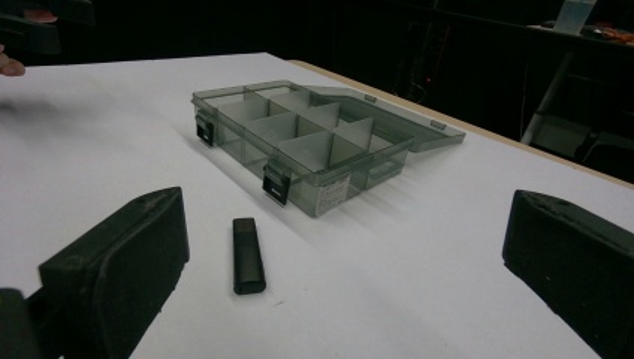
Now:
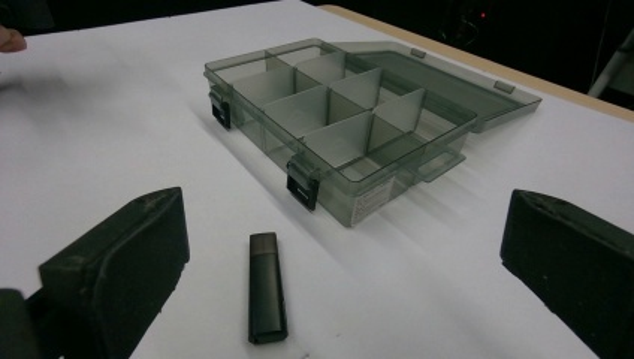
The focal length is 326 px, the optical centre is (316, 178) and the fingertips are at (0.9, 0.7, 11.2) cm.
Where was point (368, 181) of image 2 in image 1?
[330, 175]
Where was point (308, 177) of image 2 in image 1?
[281, 174]
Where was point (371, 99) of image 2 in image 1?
[332, 125]
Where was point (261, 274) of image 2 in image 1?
[243, 244]
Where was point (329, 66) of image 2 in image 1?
[297, 100]
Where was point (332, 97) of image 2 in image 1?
[300, 122]
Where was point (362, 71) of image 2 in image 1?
[324, 104]
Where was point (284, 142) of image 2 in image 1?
[262, 150]
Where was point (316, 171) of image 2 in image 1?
[288, 169]
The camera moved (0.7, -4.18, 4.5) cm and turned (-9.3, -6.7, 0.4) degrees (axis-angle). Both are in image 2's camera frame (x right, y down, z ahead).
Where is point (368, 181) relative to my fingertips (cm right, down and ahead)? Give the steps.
In image 1: (330, 175)
Lens distortion: small
Corrected for the turn = (330, 175) rotated by (9.3, 6.7, -0.4) degrees = (369, 121)
Shift in y = 121 - 181 = -60 px
Pixels from centre = 121 - 178 = -57 px
Depth = (focal length * move down - pixels from centre * move ahead) / shift = (326 * (-4.18) - (-57) * 4.5) / (-60) = (-1362.68 - (-256.5)) / (-60) = -1106.18 / (-60) = 18.4 cm
Right of the camera = (x - centre x) * depth / focal length = (368 - 316) * 18.4 / 326 = 2.9 cm
Down from the camera = (y - centre y) * depth / focal length = (181 - 178) * 18.4 / 326 = 0.2 cm
From the fingertips = (right, down, depth) - fingertips = (2.9, 0.2, 18.4) - (0.9, 0.7, 11.2) = (2.0, -0.5, 7.2) cm
Between the fingers? no
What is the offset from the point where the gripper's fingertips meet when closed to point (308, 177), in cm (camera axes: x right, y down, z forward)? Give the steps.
In image 1: (281, 174)
Lens distortion: small
Corrected for the turn = (281, 174) rotated by (9.3, 6.7, -0.4) degrees = (319, 121)
Shift in y = 121 - 177 = -56 px
Pixels from centre = 121 - 178 = -57 px
Depth = (focal length * move down - pixels from centre * move ahead) / shift = (326 * (-4.18) - (-57) * 4.5) / (-56) = (-1362.68 - (-256.5)) / (-56) = -1106.18 / (-56) = 19.8 cm
Right of the camera = (x - centre x) * depth / focal length = (308 - 316) * 19.8 / 326 = -0.5 cm
Down from the camera = (y - centre y) * depth / focal length = (177 - 178) * 19.8 / 326 = -0.1 cm
From the fingertips = (right, down, depth) - fingertips = (-0.5, -0.1, 19.8) - (0.9, 0.7, 11.2) = (-1.4, -0.8, 8.6) cm
Between the fingers? no
